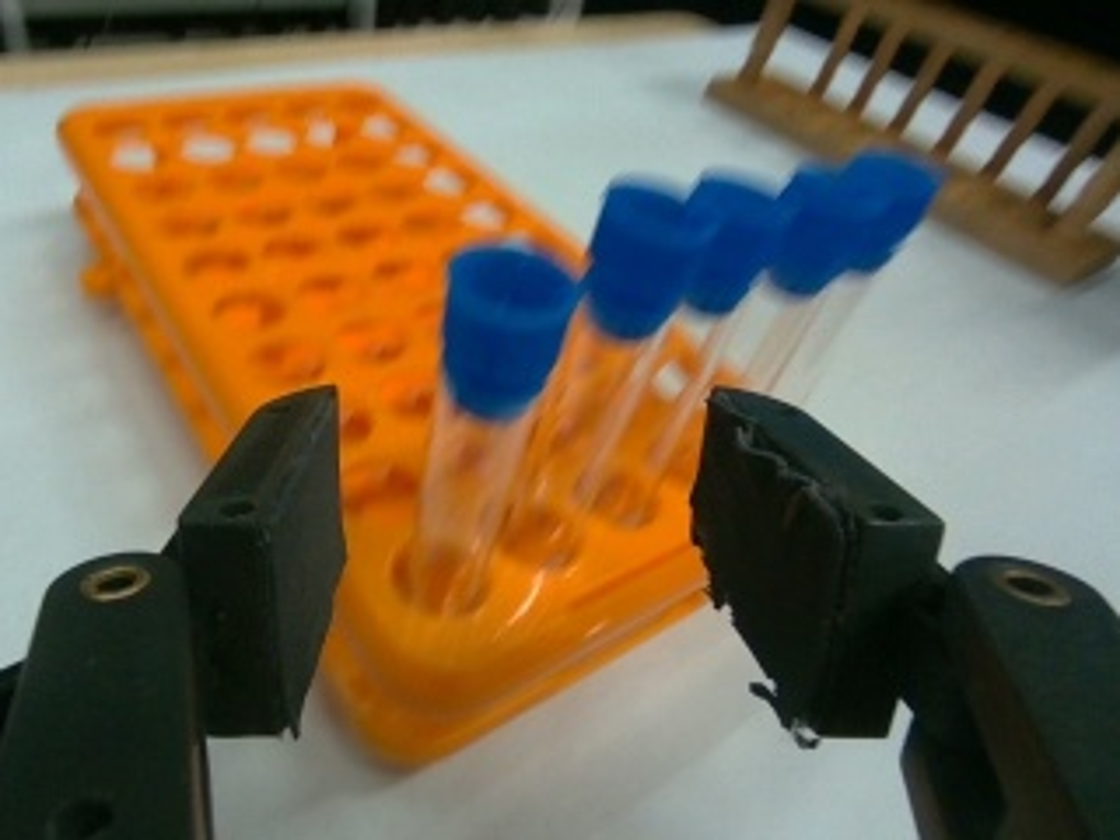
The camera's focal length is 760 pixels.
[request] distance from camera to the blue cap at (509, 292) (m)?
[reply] The depth is 0.094 metres.
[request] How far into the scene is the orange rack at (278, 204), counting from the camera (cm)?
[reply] 23.3 centimetres from the camera.
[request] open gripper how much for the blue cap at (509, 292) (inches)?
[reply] Around 0.5 inches across.
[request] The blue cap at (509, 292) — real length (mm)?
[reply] About 21 millimetres.
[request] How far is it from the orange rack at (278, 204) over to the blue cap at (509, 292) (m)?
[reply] Best guess: 0.160 metres.
